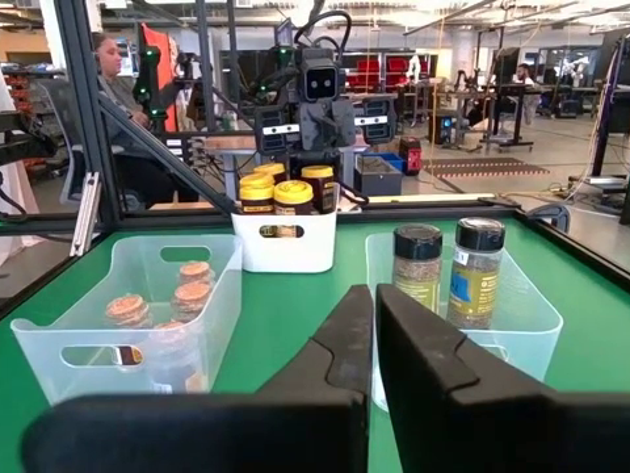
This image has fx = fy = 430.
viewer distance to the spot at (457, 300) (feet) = 1.4
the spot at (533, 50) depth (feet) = 15.7
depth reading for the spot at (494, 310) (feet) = 1.4
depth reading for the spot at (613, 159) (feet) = 14.5
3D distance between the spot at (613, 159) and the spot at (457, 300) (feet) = 16.7
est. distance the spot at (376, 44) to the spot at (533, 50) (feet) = 6.0
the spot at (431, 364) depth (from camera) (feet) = 0.2
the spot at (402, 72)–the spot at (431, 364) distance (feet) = 17.3
